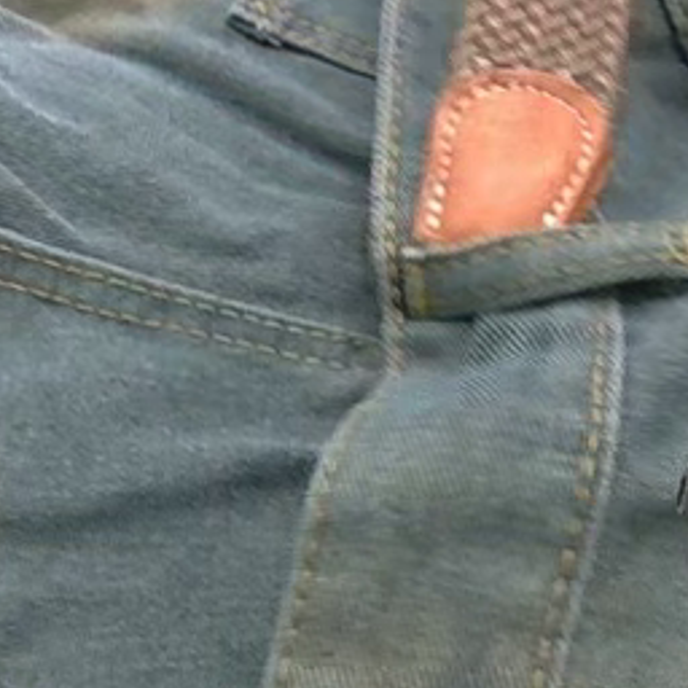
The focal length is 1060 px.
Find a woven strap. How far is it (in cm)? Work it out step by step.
Position in the image: (520, 141)
Opposite edges: (453, 74), (615, 101)
Size in pixels = sqrt((615 - 453)^2 + (101 - 74)^2) = 164 px
True size: about 3.1 cm
Depth = focal length * true size / size in pixels = 1060 * 3.1 / 164 = 20.0 cm
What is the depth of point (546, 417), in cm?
18.4
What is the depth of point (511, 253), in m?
0.20
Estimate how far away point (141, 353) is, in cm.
19.9
